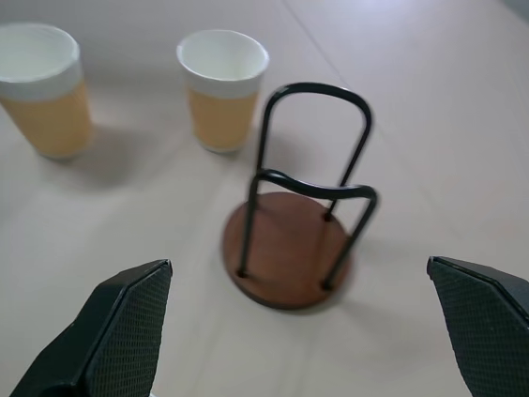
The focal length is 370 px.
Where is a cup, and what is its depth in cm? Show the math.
Location: (223, 61)
Edges: (217, 30), (242, 145)
Size in pixels = √((242 − 217)² + (145 − 30)²) = 118 px
True size ≈ 9.9 cm
Distance = focal length × true size ÷ size in pixels = 370 × 9.9 ÷ 118 = 31.0 cm
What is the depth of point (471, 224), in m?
0.327
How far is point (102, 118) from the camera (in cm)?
35.1
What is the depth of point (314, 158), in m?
0.352
